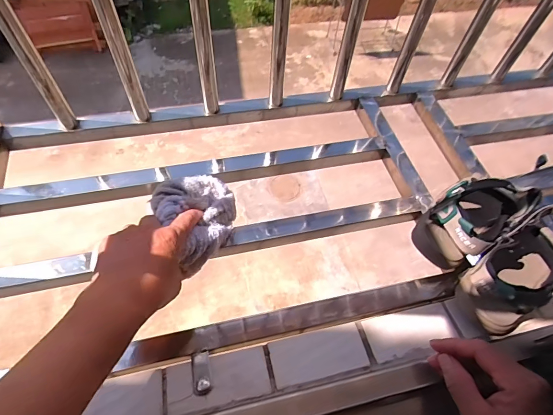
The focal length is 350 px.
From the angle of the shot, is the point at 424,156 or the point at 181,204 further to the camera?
the point at 424,156

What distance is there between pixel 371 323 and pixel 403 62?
1.277 feet

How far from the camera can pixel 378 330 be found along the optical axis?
0.357 meters

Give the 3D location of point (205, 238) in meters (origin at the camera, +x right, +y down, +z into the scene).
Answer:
(-0.076, 0.033, 0.368)

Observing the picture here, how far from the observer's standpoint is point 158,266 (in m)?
0.302

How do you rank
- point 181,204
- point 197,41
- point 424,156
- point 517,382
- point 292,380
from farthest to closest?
point 424,156, point 197,41, point 181,204, point 292,380, point 517,382

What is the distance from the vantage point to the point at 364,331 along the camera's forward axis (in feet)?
1.176

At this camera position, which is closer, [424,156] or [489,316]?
[489,316]

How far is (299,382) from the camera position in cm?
32.5

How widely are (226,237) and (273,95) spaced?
0.803ft

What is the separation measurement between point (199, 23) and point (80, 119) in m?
0.227

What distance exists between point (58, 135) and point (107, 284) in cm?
33.0

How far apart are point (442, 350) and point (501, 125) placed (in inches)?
22.86

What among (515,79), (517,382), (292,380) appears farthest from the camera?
(515,79)

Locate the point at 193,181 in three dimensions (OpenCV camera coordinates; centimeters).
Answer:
(-9.8, -3.1, 40.9)

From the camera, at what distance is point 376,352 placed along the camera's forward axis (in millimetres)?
347

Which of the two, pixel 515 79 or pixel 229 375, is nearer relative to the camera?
pixel 229 375

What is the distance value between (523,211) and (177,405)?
395mm

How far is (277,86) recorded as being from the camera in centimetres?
50.9

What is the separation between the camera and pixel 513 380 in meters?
0.259

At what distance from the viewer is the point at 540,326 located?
1.190ft

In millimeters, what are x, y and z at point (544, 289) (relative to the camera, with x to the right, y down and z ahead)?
(255, 78, 330)

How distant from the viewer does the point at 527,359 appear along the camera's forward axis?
1.111 ft
